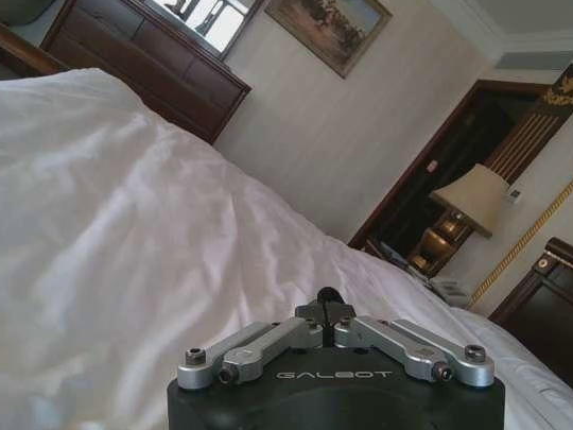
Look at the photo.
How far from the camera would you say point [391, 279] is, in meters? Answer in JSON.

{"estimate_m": 1.390}

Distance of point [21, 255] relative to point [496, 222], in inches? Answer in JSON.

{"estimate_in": 103.3}

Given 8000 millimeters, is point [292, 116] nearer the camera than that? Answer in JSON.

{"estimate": true}

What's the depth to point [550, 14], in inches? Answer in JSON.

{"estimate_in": 110.9}

